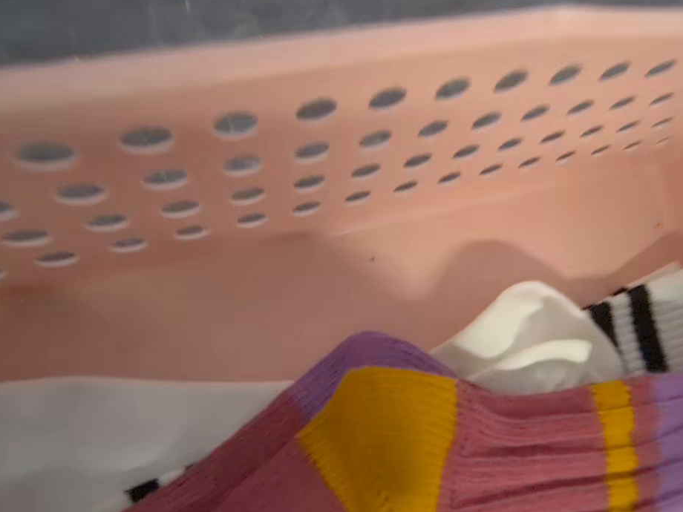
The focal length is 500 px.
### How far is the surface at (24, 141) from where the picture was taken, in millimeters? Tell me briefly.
The surface at (24, 141) lies at roughly 95 millimeters from the camera.

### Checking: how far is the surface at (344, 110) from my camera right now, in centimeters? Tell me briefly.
From the viewpoint of this photo, the surface at (344, 110) is 11.0 centimeters away.

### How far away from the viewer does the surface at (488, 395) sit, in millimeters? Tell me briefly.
In camera coordinates, the surface at (488, 395) has a depth of 131 millimeters.

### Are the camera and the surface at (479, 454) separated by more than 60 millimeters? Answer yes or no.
yes

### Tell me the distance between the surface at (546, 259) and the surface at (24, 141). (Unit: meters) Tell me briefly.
The Euclidean distance from the surface at (546, 259) to the surface at (24, 141) measures 0.151 meters.

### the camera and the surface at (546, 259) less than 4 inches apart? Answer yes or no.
no

